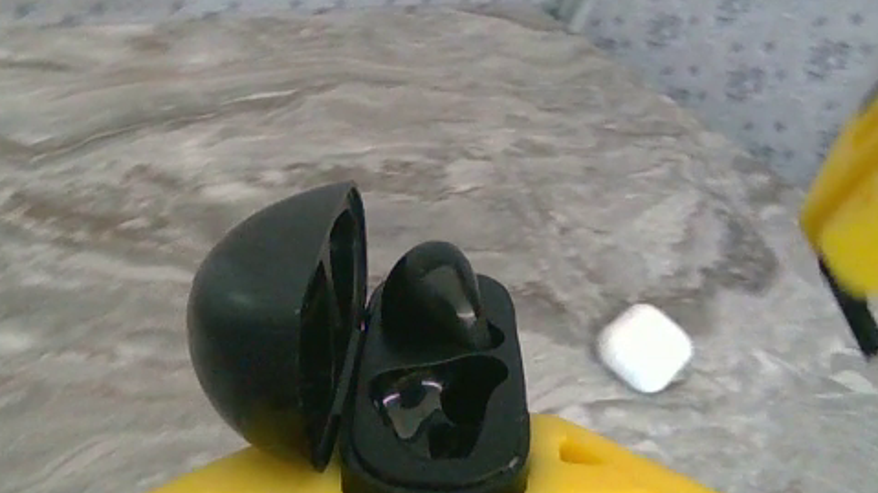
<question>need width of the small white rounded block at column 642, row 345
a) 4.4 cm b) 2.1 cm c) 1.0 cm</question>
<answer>a</answer>
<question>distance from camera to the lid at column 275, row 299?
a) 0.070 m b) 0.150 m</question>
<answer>a</answer>
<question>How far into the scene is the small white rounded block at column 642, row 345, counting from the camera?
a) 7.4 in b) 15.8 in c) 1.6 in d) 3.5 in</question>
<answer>b</answer>
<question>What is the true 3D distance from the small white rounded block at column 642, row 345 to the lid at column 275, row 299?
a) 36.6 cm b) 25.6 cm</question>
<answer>a</answer>
